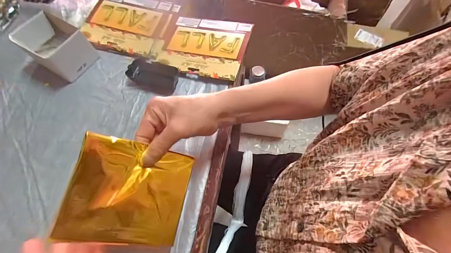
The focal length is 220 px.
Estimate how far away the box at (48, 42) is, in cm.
49.1
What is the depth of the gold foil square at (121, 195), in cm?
27.1
